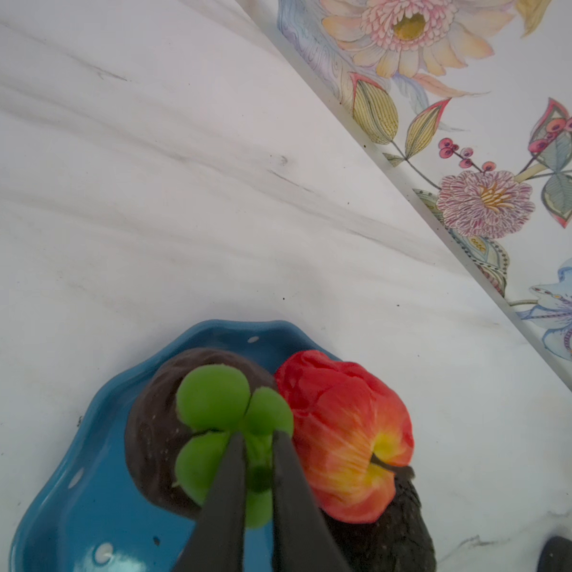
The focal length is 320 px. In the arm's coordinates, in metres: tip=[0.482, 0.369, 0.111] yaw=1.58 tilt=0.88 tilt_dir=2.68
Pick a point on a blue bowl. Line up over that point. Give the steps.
Blue bowl: pixel (67, 515)
Going straight down, the gripper lands at: (259, 456)
Error right in the picture ≈ -0.046 m
Error up in the picture ≈ -0.030 m
Picture right, in the arm's axes = (cos(yaw), sin(yaw)) = (cos(1.58), sin(1.58)) = (-0.009, 1.000)
Picture up, in the arm's axes = (-sin(yaw), cos(yaw)) = (-1.000, -0.009)
Move = error right * picture right + error up * picture up = -0.046 * (-0.009, 1.000) + (-0.030) * (-1.000, -0.009) = (0.030, -0.046) m
New position = tip + move = (0.482, 0.369) + (0.030, -0.046) = (0.512, 0.323) m
Distance to move = sqrt(0.030^2 + (-0.046)^2) = 0.055 m
Lined up to begin with (within 0.02 m)? 0.055 >= 0.02, so no
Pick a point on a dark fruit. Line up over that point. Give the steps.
Dark fruit: pixel (153, 436)
Going straight down, the gripper lands at: (259, 456)
Error right in the picture ≈ -0.028 m
Error up in the picture ≈ 0.003 m
Picture right, in the arm's axes = (cos(yaw), sin(yaw)) = (cos(1.58), sin(1.58)) = (-0.009, 1.000)
Picture up, in the arm's axes = (-sin(yaw), cos(yaw)) = (-1.000, -0.009)
Move = error right * picture right + error up * picture up = -0.028 * (-0.009, 1.000) + 0.003 * (-1.000, -0.009) = (-0.003, -0.028) m
New position = tip + move = (0.482, 0.369) + (-0.003, -0.028) = (0.479, 0.341) m
Distance to move = sqrt((-0.003)^2 + (-0.028)^2) = 0.028 m
Lined up to begin with (within 0.02 m)? 0.028 >= 0.02, so no
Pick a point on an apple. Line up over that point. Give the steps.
Apple: pixel (346, 436)
Going straight down, the gripper lands at: (259, 456)
Error right in the picture ≈ 0.051 m
Error up in the picture ≈ 0.000 m
Picture right, in the arm's axes = (cos(yaw), sin(yaw)) = (cos(1.58), sin(1.58)) = (-0.009, 1.000)
Picture up, in the arm's axes = (-sin(yaw), cos(yaw)) = (-1.000, -0.009)
Move = error right * picture right + error up * picture up = 0.051 * (-0.009, 1.000) + 0.000 * (-1.000, -0.009) = (0.000, 0.051) m
New position = tip + move = (0.482, 0.369) + (0.000, 0.051) = (0.482, 0.420) m
Distance to move = sqrt(0.000^2 + 0.051^2) = 0.051 m
Lined up to begin with (within 0.02 m)? 0.051 >= 0.02, so no
